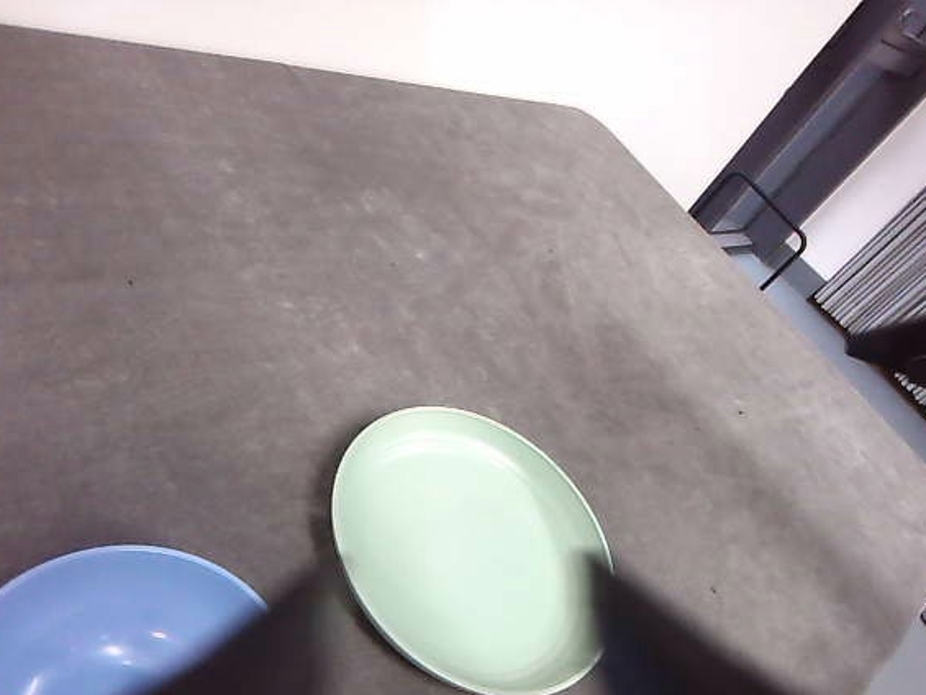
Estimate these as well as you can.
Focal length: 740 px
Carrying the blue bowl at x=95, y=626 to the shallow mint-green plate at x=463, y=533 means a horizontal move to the right in the frame.
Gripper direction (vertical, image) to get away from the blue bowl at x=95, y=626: up.
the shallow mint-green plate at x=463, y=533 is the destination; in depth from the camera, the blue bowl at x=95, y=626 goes farther
